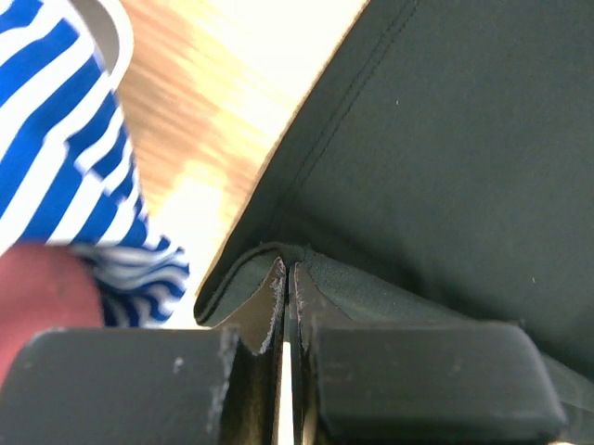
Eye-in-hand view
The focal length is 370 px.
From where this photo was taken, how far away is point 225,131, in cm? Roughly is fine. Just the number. 17
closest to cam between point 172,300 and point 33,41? point 33,41
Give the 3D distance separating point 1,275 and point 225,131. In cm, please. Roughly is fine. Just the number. 12
